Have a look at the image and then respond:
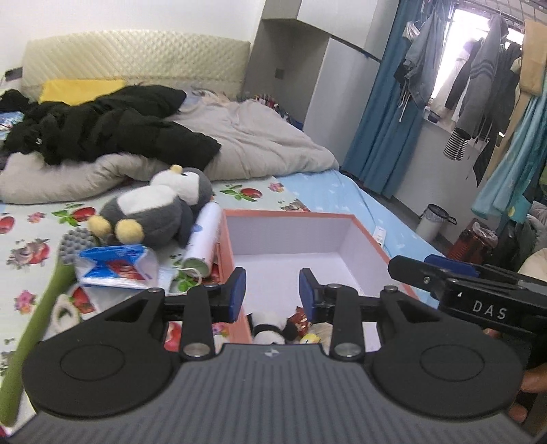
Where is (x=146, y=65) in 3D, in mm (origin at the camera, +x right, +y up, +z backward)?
(-915, 1081, -1450)

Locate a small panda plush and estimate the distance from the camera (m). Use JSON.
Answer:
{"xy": [270, 330], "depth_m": 0.355}

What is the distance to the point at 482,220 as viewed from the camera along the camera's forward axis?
5.366 feet

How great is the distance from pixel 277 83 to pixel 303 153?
1.47 meters

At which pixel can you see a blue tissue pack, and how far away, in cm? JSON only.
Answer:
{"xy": [116, 266], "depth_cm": 37.8}

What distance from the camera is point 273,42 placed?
1.85 meters

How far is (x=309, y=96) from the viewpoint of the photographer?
192.0 centimetres

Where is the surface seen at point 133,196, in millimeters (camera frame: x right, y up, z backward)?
(-289, 39, -473)

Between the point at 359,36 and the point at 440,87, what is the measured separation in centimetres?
82.8

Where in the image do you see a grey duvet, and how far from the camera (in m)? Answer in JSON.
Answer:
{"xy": [239, 143], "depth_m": 0.848}

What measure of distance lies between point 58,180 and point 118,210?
1.009ft

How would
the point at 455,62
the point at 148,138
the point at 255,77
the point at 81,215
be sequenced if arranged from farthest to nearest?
the point at 255,77 > the point at 455,62 > the point at 148,138 > the point at 81,215

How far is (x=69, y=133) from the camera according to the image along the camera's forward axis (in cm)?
53.4

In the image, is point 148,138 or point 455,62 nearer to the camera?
point 148,138

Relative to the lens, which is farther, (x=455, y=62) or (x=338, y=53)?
(x=338, y=53)

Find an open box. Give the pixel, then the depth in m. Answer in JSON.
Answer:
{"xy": [291, 236], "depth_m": 0.564}

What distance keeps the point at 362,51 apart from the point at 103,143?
214.9 cm

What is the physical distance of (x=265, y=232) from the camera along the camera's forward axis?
0.54 metres

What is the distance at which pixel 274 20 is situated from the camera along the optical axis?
1.59 metres

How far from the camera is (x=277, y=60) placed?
198.5 cm

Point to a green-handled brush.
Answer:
(48, 290)

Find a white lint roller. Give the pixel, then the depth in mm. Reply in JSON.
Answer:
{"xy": [205, 239], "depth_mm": 500}

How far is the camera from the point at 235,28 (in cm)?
166.7
